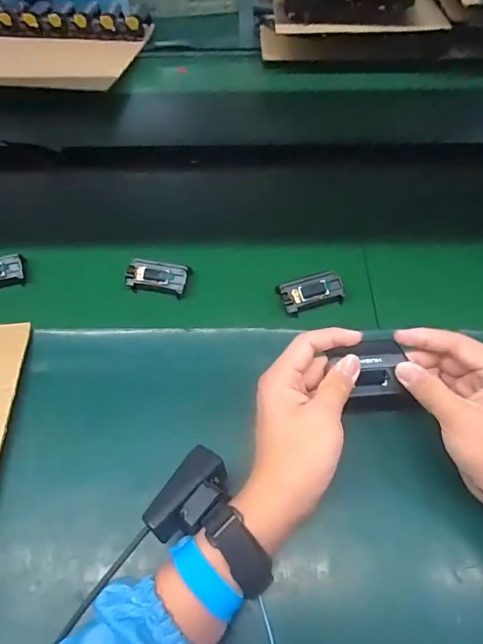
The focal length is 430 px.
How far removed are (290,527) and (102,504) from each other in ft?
0.599

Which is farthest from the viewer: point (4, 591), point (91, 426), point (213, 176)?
point (213, 176)

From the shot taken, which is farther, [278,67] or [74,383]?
[278,67]

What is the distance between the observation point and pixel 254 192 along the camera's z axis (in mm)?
793

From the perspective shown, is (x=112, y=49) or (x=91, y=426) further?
(x=112, y=49)

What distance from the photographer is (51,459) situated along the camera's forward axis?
40.5 cm

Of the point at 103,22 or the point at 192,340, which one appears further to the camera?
the point at 103,22

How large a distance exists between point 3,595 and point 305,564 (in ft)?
0.798

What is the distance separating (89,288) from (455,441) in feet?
1.387

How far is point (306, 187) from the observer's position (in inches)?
30.51

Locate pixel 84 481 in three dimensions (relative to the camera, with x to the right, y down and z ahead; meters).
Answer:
(-0.145, 0.148, 0.397)

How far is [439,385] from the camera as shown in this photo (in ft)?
1.126

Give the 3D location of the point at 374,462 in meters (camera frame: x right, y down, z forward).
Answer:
(0.124, 0.132, 0.401)

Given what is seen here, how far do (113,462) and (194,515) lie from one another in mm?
139

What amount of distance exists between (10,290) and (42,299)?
0.046 meters

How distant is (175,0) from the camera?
90.4 cm

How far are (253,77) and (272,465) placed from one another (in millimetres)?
783

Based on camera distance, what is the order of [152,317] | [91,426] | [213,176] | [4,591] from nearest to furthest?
[4,591] < [91,426] < [152,317] < [213,176]

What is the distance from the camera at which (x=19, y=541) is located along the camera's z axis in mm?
363

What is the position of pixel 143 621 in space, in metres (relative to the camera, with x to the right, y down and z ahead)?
(-0.061, 0.188, 0.267)

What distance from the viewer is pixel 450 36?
77.3 cm

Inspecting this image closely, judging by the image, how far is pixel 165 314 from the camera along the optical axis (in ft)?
1.887

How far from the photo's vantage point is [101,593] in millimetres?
292
